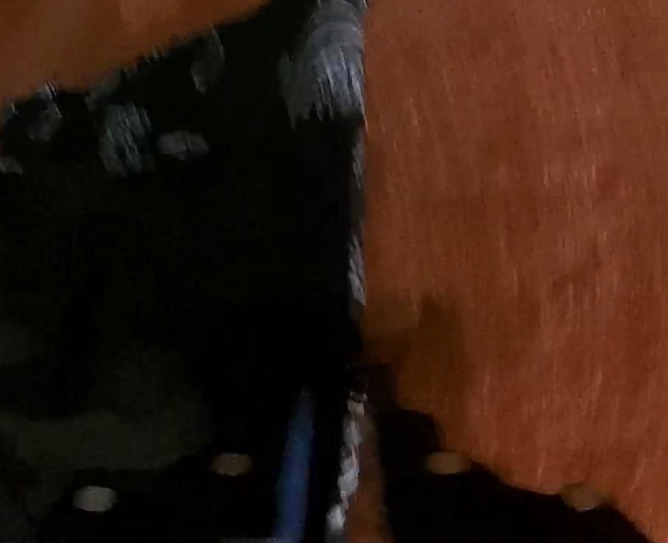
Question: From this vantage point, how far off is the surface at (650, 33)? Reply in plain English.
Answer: Relative to the camera, the surface at (650, 33) sits at a depth of 11.4 cm.

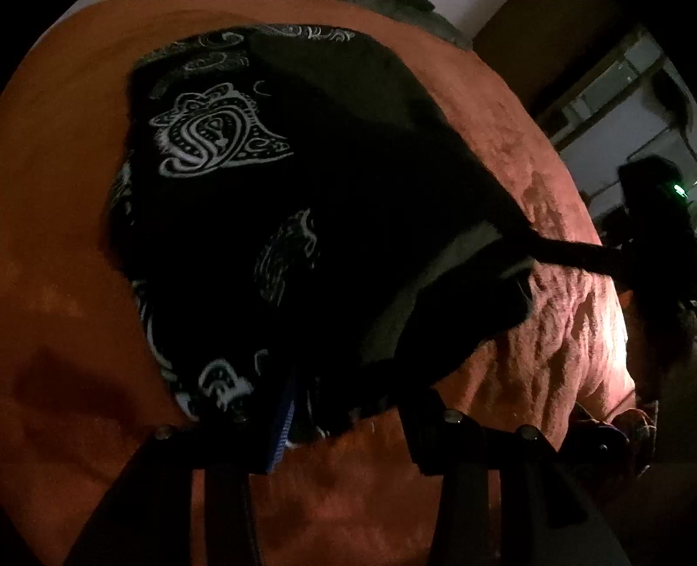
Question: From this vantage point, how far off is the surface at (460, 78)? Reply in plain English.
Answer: Relative to the camera, the surface at (460, 78) sits at a depth of 30.6 cm.

